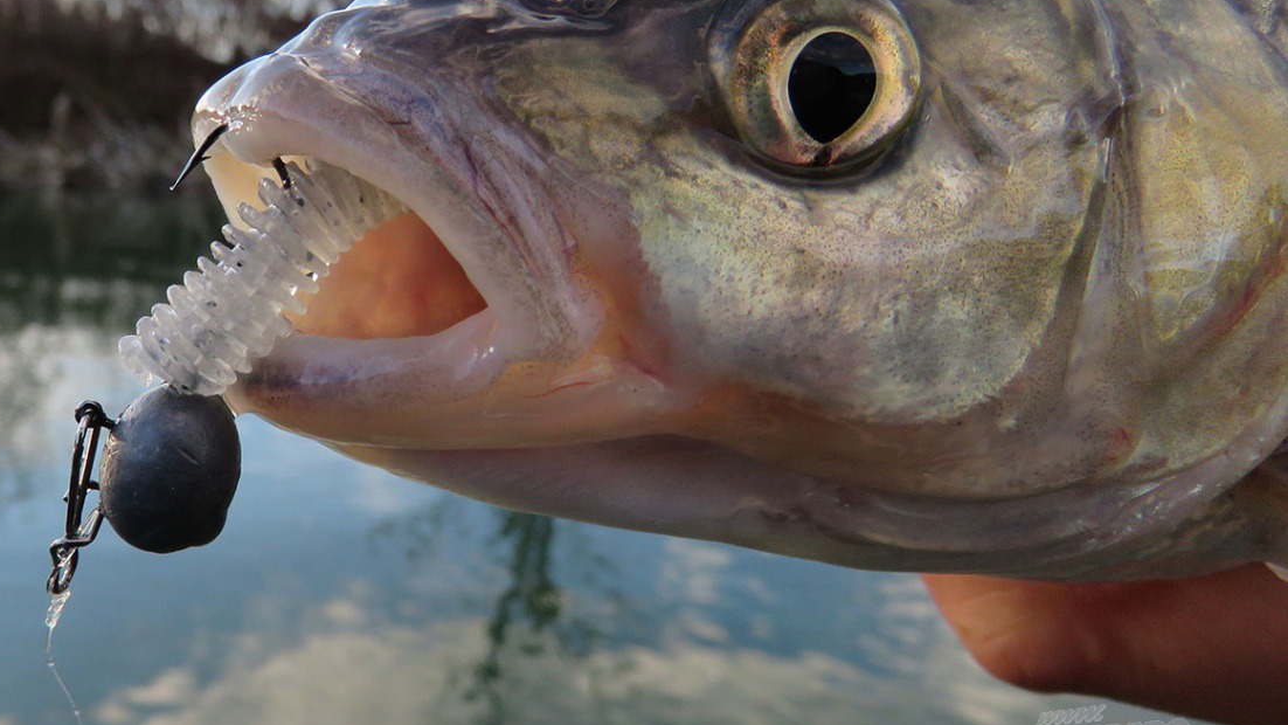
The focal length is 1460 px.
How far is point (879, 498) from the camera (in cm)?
10.6
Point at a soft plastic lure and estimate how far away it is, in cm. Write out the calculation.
Location: (254, 280)
Endpoints: (140, 377), (361, 180)
Size in pixels = √((361 - 140)² + (377 - 180)²) = 296 px
Real size ≈ 1.9 cm
Depth = focal length × real size / size in pixels = 1460 × 1.9 / 296 = 9.4 cm
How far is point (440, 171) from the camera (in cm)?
9.0
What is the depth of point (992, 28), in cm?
10.2
